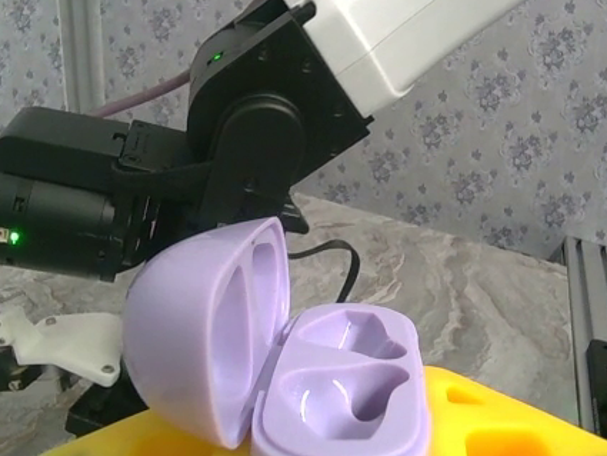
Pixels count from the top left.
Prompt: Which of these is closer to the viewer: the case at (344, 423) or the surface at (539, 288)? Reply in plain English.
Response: Of the case at (344, 423) and the surface at (539, 288), the lower depth value goes to the case at (344, 423).

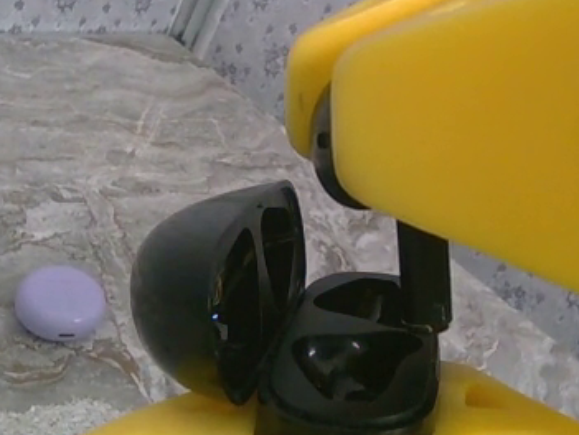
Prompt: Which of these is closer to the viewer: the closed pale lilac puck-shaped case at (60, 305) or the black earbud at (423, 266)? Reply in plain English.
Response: Of the closed pale lilac puck-shaped case at (60, 305) and the black earbud at (423, 266), the lower depth value goes to the black earbud.

